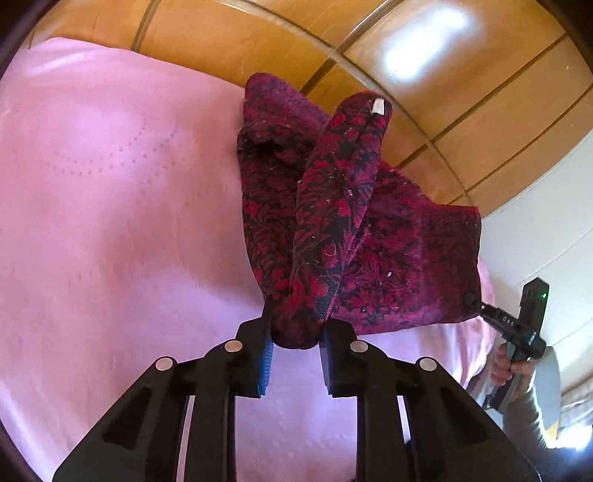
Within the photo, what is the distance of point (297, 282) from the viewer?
10.8cm

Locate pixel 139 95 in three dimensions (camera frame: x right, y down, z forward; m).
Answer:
(-0.181, -0.173, 0.174)

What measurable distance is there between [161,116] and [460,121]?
73.7 centimetres

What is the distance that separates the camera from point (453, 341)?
0.32 m

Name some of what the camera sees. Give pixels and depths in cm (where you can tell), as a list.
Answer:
- pink bedsheet (111, 223): 11.4 cm
- white tag (378, 106)
- white wall (537, 241)

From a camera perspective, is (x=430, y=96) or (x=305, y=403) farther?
(x=430, y=96)

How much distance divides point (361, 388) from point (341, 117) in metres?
0.15

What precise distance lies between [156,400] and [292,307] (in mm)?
71

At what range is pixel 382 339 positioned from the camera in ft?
0.72

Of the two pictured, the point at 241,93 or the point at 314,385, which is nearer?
the point at 314,385

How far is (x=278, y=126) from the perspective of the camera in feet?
0.66

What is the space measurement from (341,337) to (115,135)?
8.99 inches

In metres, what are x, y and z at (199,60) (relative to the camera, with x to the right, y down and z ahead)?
(-0.196, -0.372, 0.318)

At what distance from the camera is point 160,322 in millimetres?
110

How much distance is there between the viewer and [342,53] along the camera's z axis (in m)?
0.35

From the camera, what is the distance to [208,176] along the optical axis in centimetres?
18.4

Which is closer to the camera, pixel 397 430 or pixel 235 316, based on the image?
pixel 397 430

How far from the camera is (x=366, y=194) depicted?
124 millimetres
